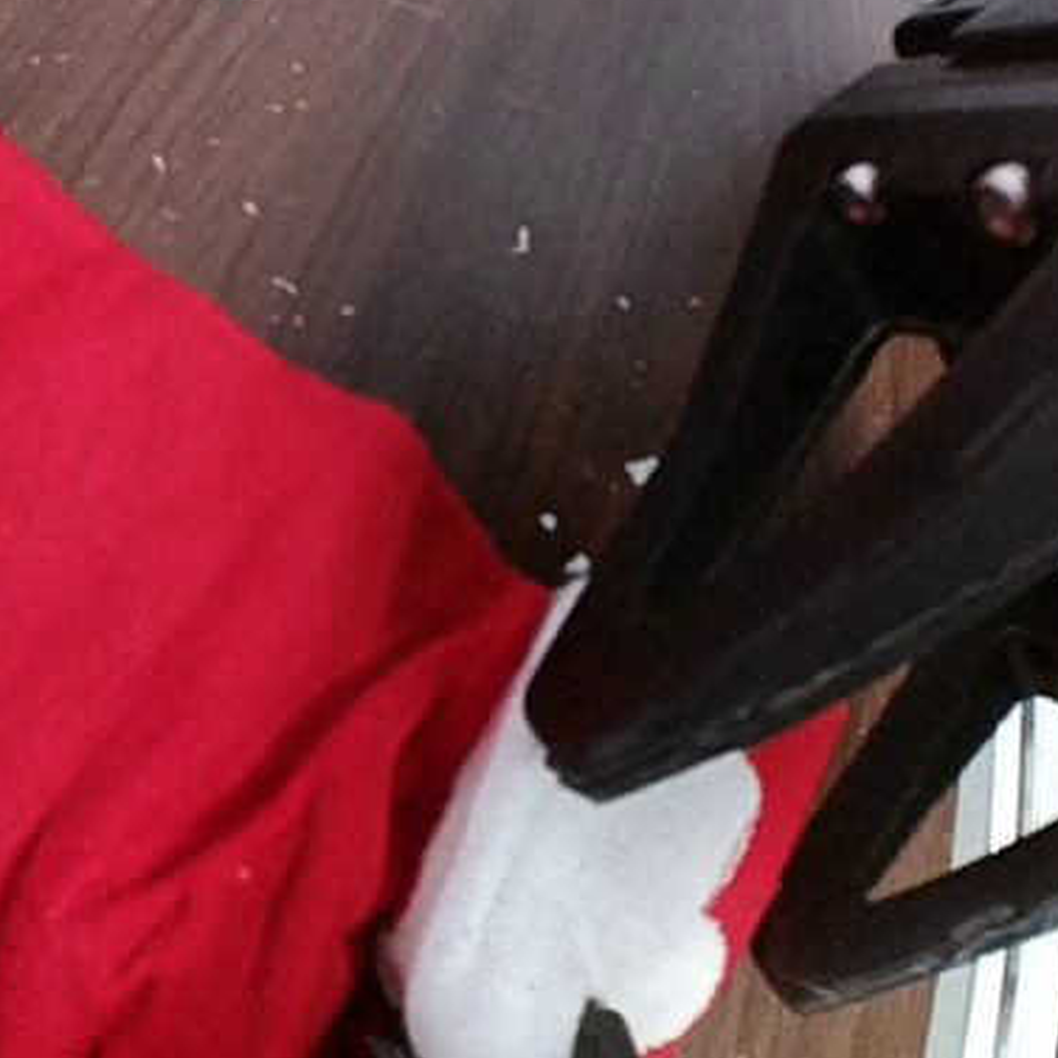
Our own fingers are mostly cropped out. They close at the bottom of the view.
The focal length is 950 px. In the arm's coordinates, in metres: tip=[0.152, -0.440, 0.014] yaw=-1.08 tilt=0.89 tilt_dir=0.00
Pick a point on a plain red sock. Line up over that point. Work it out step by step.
Plain red sock: at (46, 659)
Going straight down, the gripper lands at: (501, 1050)
Gap right in the image ≈ -0.049 m
Gap up in the image ≈ 0.039 m
Image right, in the arm's axes = (cos(yaw), sin(yaw)) = (cos(-1.08), sin(-1.08)) = (0.471, -0.882)
Image up, in the arm's axes = (-sin(yaw), cos(yaw)) = (0.882, 0.471)
Move = gap right × image right + gap up × image up = -0.049 × (0.471, -0.882) + 0.039 × (0.882, 0.471) = (0.011, 0.062) m
New position = tip + move = (0.152, -0.440) + (0.011, 0.062) = (0.163, -0.378) m
Length of the move = √(0.011² + 0.062²) = 0.063 m
Lined up to begin with (within 0.02 m)? 0.063 ≥ 0.02, so no
